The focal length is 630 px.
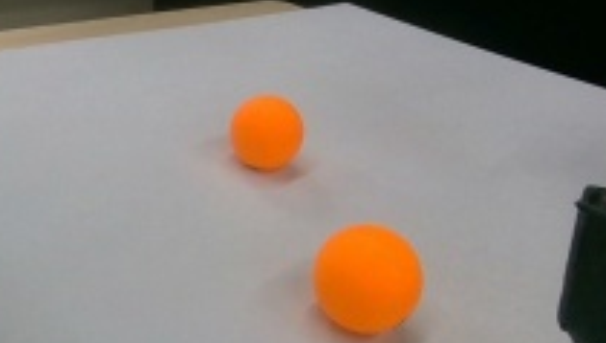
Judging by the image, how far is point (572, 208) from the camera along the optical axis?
37.7 centimetres

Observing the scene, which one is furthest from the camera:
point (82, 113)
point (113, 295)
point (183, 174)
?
point (82, 113)

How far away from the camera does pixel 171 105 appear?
0.399 metres

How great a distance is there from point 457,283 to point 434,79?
283mm

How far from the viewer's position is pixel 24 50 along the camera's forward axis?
43.2 cm

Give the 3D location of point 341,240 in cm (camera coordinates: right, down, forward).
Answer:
(1.3, 2.5, 23.3)

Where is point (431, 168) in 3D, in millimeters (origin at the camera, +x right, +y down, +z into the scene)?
(74, -2, 389)

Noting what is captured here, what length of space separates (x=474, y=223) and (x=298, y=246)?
0.341 feet

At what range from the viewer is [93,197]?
28.9 centimetres

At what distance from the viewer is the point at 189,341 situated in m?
0.222

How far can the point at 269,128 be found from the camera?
32.7cm

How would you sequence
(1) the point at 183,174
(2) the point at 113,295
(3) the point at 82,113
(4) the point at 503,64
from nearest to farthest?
1. (2) the point at 113,295
2. (1) the point at 183,174
3. (3) the point at 82,113
4. (4) the point at 503,64

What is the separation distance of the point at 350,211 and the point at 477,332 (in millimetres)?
89

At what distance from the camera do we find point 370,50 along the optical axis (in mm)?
579

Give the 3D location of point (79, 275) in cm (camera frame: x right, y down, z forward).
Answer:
(-8.9, 4.1, 23.9)

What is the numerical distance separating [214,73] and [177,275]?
23.8 centimetres

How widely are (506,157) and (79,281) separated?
0.291 meters

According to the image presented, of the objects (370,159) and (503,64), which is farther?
(503,64)

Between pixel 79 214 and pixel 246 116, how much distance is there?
10.3 cm

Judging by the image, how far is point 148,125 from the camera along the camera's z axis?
36.5 centimetres

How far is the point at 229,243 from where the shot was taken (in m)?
0.280

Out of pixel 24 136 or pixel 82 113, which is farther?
pixel 82 113
